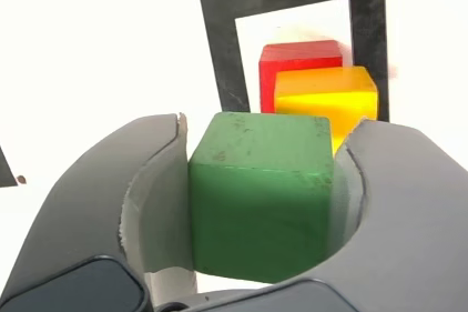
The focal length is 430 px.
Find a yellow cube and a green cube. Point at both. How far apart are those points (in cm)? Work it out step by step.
Yellow cube: pixel (338, 93), depth ≈ 17.3 cm
Green cube: pixel (234, 171), depth ≈ 11.1 cm
Gap across the image ≈ 5.7 cm
Depth gap = 17.3 − 11.1 = 6.2 cm
Total distance = √(gap across the image² + depth gap²) = √(5.7² + 6.2²) = 8.4 cm
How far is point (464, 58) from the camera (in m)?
0.228
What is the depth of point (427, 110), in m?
0.244
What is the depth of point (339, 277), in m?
0.062
